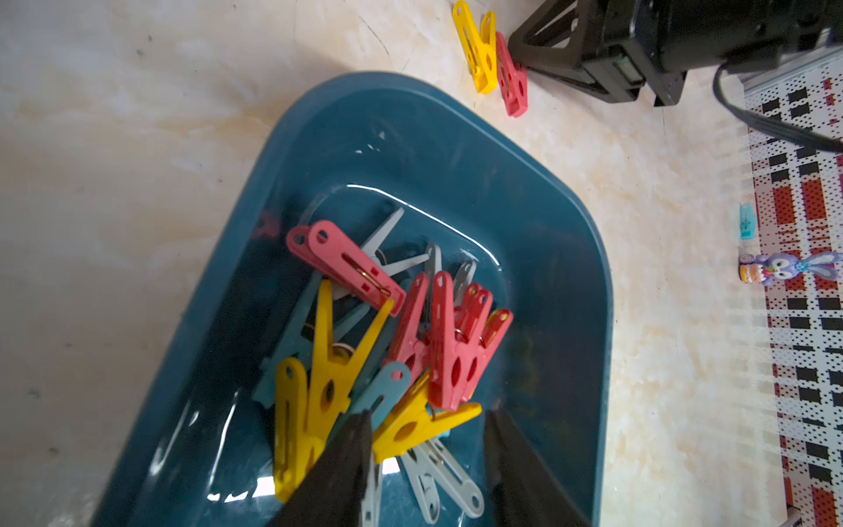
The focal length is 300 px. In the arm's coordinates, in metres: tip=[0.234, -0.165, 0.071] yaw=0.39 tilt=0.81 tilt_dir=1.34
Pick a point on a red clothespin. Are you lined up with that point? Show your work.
Red clothespin: pixel (320, 244)
Where the gripper would land if lowered vertically: (388, 403)
Gap right in the picture ≈ -0.032 m
Gap up in the picture ≈ 0.057 m
Picture right, in the arm's axes = (cos(yaw), sin(yaw)) = (cos(0.39), sin(0.39)) = (0.925, 0.380)
Picture up, in the arm's axes = (-sin(yaw), cos(yaw)) = (-0.380, 0.925)
Move = gap right × picture right + gap up × picture up = -0.032 × (0.925, 0.380) + 0.057 × (-0.380, 0.925) = (-0.051, 0.041) m
New position = tip + move = (0.234, -0.165) + (-0.051, 0.041) = (0.183, -0.124) m
Length of the move = √((-0.051)² + 0.041²) = 0.065 m
Lined up (within 0.02 m)? 0.065 ≥ 0.02, so no
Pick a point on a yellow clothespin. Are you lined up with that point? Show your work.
Yellow clothespin: pixel (478, 45)
Where the gripper would land if lowered vertically: (388, 403)
Gap right in the picture ≈ 0.068 m
Gap up in the picture ≈ 0.199 m
Picture right, in the arm's axes = (cos(yaw), sin(yaw)) = (cos(0.39), sin(0.39)) = (0.925, 0.380)
Picture up, in the arm's axes = (-sin(yaw), cos(yaw)) = (-0.380, 0.925)
Move = gap right × picture right + gap up × picture up = 0.068 × (0.925, 0.380) + 0.199 × (-0.380, 0.925) = (-0.013, 0.210) m
New position = tip + move = (0.234, -0.165) + (-0.013, 0.210) = (0.221, 0.045) m
Length of the move = √((-0.013)² + 0.210²) = 0.210 m
Lined up (within 0.02 m)? 0.210 ≥ 0.02, so no
